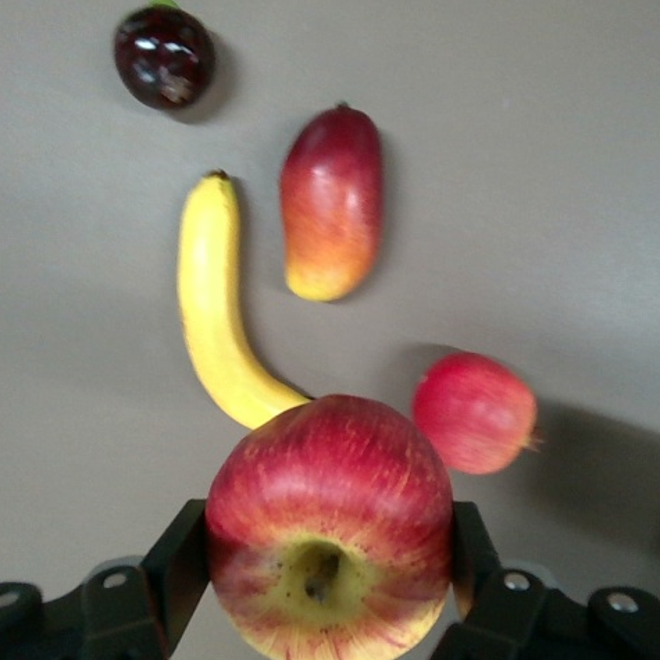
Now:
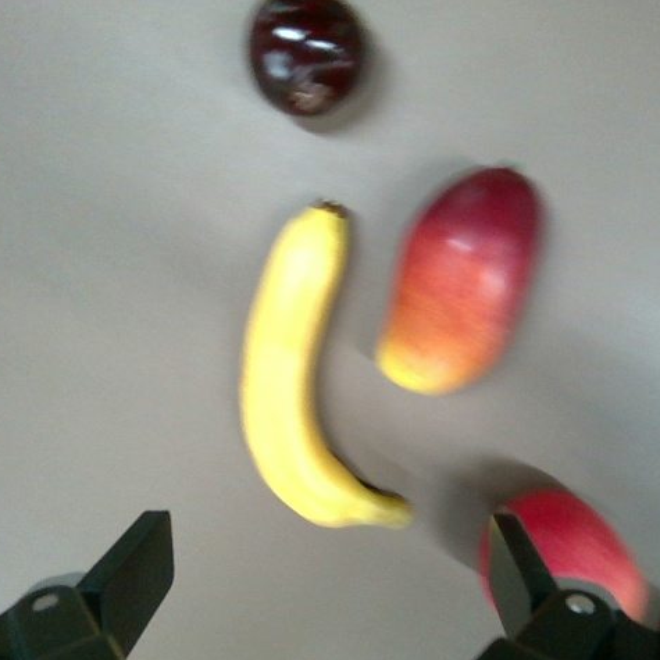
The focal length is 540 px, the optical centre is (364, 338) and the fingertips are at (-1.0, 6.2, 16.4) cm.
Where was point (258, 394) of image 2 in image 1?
[201, 340]
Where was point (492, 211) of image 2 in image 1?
[338, 139]
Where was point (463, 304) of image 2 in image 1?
[335, 215]
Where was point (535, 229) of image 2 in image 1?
[376, 147]
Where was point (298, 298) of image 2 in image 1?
[207, 250]
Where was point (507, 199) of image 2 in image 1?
[346, 127]
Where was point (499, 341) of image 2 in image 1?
[372, 237]
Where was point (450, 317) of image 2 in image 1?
[328, 227]
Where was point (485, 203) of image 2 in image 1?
[331, 135]
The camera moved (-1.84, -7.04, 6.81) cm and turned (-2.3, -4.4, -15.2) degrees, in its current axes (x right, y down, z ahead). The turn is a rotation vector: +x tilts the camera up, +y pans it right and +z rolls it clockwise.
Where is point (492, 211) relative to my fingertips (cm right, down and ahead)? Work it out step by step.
Same point in image 1: (338, 139)
Lens distortion: small
Without the rotation = (338, 139) rotated by (2.3, 4.4, 15.2) degrees = (436, 119)
Shift in y = 119 − 211 = -92 px
Pixels from centre = 119 − 338 = -219 px
Depth = (focal length × move down − pixels from centre × move ahead) / shift = (540 × (-7.04) − (-219) × 6.81) / (-92) = (-3801.6 − (-1491.39)) / (-92) = -2310.21 / (-92) = 25.1 cm
Right of the camera = (x − centre x) × depth / focal length = (492 − 364) × 25.1 / 540 = 5.9 cm
Down from the camera = (y − centre y) × depth / focal length = (211 − 338) × 25.1 / 540 = -5.9 cm
From the fingertips = (right, down, depth) − fingertips = (5.9, -5.9, 25.1) − (-1.0, 6.2, 16.4) = (6.9, -12.1, 8.7) cm
Would the fingertips close on that exact spot? no
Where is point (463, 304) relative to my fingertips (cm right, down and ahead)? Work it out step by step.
Same point in image 1: (335, 215)
Lens distortion: small
Without the rotation = (335, 215) rotated by (2.3, 4.4, 15.2) degrees = (412, 194)
Shift in y = 194 − 304 = -110 px
Pixels from centre = 194 − 338 = -144 px
Depth = (focal length × move down − pixels from centre × move ahead) / shift = (540 × (-7.04) − (-144) × 6.81) / (-110) = (-3801.6 − (-980.64)) / (-110) = -2820.96 / (-110) = 25.6 cm
Right of the camera = (x − centre x) × depth / focal length = (463 − 364) × 25.6 / 540 = 4.7 cm
Down from the camera = (y − centre y) × depth / focal length = (304 − 338) × 25.6 / 540 = -1.6 cm
From the fingertips = (right, down, depth) − fingertips = (4.7, -1.6, 25.6) − (-1.0, 6.2, 16.4) = (5.7, -7.8, 9.2) cm
Would the fingertips close on that exact spot? no
